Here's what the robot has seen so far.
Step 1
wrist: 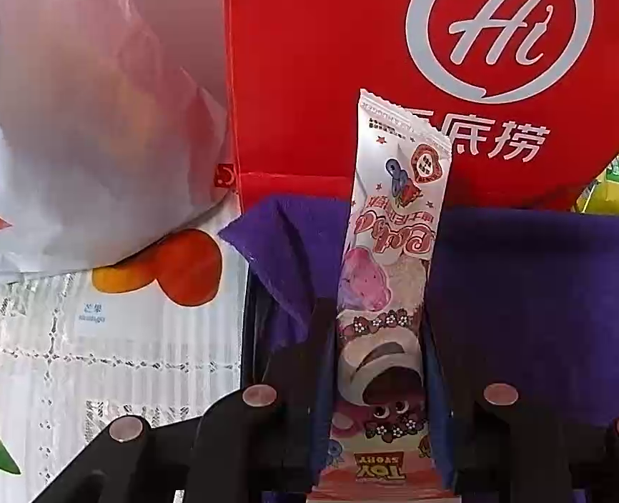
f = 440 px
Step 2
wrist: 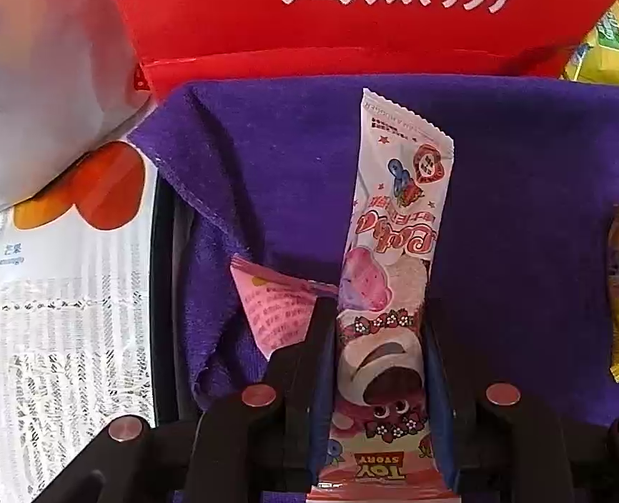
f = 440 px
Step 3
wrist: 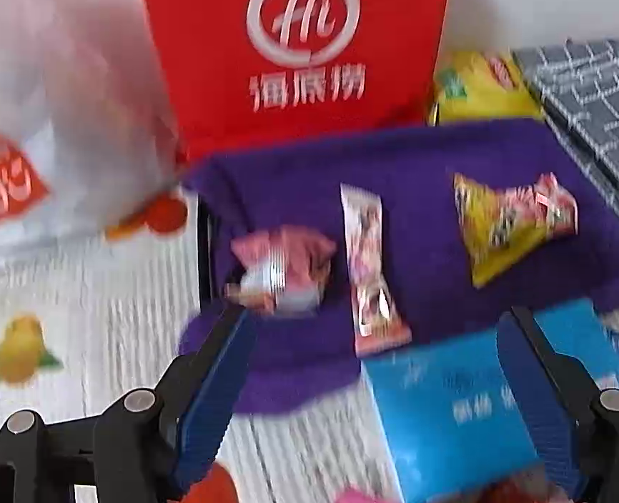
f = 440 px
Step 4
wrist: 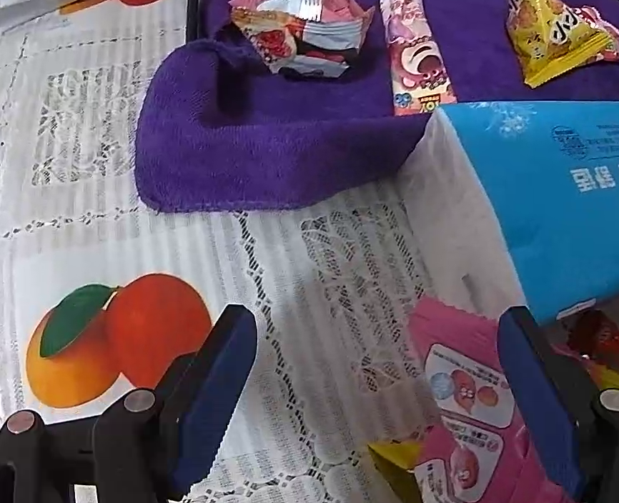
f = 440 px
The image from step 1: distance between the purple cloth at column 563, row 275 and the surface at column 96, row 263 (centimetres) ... 29.3
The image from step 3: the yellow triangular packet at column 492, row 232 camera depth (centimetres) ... 30.0
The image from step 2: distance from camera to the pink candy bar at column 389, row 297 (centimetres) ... 10.7
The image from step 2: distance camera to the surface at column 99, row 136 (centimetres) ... 20.7
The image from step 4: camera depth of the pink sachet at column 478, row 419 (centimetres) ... 10.4
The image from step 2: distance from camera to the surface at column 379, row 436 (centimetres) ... 10.2
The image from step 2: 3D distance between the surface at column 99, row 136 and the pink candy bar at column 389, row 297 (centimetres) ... 17.9
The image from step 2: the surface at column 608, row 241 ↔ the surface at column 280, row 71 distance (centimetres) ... 18.4
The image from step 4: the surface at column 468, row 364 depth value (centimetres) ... 11.6
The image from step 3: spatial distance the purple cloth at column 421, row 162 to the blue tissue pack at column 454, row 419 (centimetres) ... 25.2
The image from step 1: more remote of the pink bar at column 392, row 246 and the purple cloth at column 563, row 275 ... purple cloth
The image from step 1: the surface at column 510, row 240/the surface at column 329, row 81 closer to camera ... surface at column 329, row 81
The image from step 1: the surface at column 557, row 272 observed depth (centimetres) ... 25.8
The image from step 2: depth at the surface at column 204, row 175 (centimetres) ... 18.0
